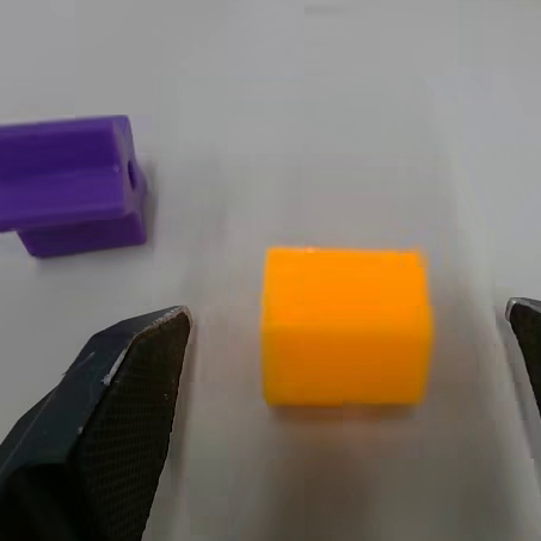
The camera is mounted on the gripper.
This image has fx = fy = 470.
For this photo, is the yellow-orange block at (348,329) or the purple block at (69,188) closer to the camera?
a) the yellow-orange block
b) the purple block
a
